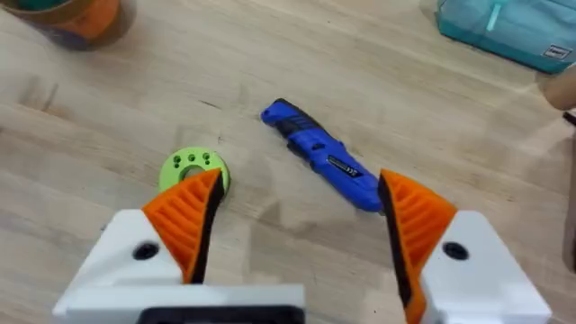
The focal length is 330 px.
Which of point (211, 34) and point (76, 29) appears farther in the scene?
point (211, 34)

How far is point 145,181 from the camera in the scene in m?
0.449

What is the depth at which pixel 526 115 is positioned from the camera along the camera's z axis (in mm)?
497

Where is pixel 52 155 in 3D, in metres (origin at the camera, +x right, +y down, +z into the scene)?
(-0.327, -0.003, 0.450)

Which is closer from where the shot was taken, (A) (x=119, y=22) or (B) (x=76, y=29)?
(B) (x=76, y=29)

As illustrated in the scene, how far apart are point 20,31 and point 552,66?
79.4cm

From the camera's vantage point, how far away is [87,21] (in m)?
0.434

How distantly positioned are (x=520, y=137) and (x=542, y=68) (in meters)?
0.115

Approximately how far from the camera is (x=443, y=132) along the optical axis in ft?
1.591

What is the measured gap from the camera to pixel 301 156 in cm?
44.2

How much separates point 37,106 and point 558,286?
0.762 m

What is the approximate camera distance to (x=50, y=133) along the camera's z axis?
17.94 inches

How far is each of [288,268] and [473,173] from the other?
29.7cm

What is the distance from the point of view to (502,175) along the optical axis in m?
0.476

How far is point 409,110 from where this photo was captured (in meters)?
0.490

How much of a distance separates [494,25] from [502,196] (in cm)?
24.4

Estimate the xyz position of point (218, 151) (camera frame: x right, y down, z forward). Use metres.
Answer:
(-0.104, -0.008, 0.463)

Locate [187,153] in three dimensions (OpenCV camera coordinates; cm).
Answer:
(-13.9, -0.5, 44.0)

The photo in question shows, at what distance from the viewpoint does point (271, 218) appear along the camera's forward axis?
1.467 ft

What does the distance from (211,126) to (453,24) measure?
0.391 m
